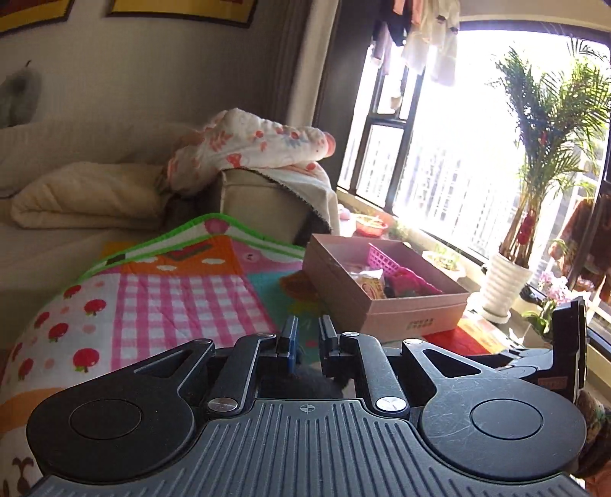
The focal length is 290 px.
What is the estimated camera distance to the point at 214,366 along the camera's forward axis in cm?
8.5

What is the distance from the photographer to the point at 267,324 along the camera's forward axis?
1.106 ft

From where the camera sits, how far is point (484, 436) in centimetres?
4.4

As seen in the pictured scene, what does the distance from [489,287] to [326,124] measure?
1365mm

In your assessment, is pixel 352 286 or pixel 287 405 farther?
pixel 352 286

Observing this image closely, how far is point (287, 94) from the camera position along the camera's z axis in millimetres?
840

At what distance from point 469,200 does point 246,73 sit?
2016 millimetres

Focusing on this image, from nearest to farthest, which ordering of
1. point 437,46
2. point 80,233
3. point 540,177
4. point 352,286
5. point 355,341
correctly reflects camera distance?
point 355,341
point 352,286
point 80,233
point 540,177
point 437,46

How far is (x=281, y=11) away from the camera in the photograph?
1.02 metres

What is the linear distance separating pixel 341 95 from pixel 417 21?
1169 millimetres

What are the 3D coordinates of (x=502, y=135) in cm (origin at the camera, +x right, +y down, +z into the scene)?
(159.3, -95.1, 177.0)

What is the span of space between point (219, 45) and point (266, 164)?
916 mm

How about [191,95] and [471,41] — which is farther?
[471,41]

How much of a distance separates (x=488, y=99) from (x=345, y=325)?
7.886 feet

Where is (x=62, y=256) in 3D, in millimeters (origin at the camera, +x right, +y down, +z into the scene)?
(-515, 7, 442)

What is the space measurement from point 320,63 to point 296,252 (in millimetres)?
683

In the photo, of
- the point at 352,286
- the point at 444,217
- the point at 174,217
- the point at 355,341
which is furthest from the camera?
the point at 444,217

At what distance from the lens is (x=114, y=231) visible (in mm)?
587

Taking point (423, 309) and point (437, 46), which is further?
point (437, 46)

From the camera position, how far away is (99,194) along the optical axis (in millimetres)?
538

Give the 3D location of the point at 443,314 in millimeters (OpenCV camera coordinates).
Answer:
(196, 87, 370)

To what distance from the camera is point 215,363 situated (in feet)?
0.28

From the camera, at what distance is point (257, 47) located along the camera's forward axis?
3.522 ft
